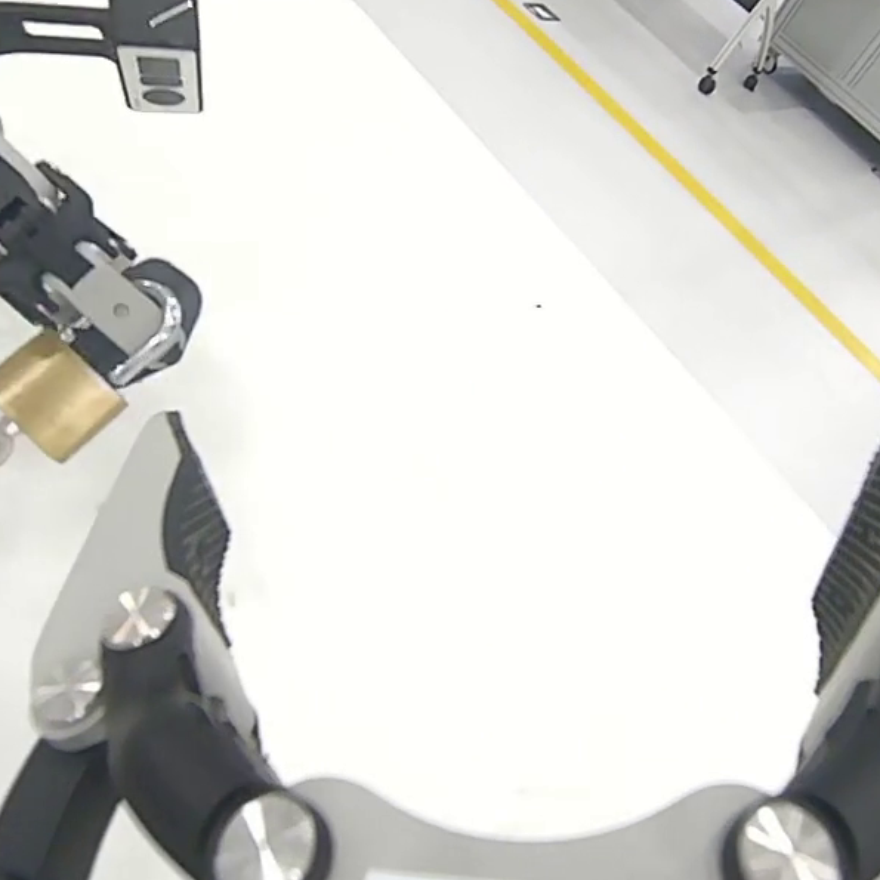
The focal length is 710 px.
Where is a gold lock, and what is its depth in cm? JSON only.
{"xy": [39, 388], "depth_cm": 26.1}
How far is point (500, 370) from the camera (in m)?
0.473
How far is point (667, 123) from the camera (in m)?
2.469
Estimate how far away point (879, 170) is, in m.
2.929
